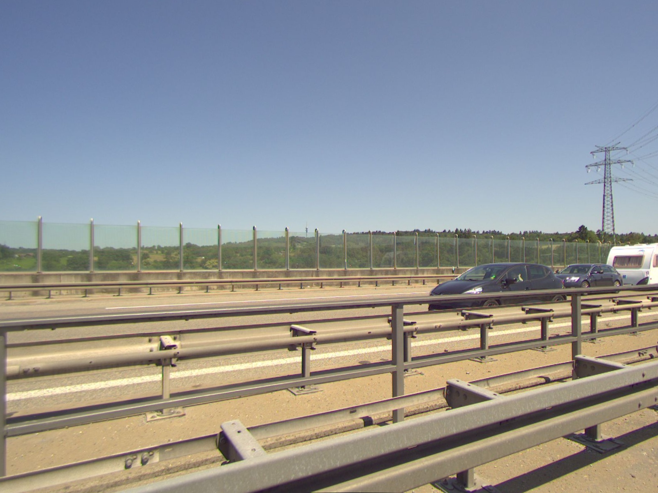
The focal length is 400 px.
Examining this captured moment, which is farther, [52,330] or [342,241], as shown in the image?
[342,241]

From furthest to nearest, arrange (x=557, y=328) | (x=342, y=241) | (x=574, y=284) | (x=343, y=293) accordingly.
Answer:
(x=342, y=241)
(x=343, y=293)
(x=557, y=328)
(x=574, y=284)

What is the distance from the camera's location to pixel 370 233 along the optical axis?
27.5 m

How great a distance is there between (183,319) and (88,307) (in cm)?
572

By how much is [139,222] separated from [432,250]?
778 inches

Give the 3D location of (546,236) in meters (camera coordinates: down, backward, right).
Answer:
(-0.86, -36.88, 20.49)

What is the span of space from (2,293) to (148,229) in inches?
252

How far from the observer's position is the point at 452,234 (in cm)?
3142

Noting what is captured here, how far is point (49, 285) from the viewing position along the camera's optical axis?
18.4 m

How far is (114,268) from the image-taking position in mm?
20685

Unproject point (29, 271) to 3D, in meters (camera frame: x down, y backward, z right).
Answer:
(1.08, -19.08, -13.41)

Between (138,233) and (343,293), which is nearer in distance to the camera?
(343,293)

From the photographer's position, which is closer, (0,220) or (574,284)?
(574,284)

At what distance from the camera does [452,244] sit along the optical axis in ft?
103

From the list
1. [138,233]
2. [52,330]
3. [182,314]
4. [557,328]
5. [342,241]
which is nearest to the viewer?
[557,328]

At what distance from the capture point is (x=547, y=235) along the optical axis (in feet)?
121

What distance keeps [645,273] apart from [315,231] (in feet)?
63.2

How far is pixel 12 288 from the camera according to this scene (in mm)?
17831

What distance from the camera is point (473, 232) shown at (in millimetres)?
32139

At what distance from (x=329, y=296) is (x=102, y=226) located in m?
11.9

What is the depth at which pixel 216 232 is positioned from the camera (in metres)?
23.0

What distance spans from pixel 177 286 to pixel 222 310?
10.2 meters

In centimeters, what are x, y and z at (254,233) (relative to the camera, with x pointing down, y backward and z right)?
(-70, -2403, -434)
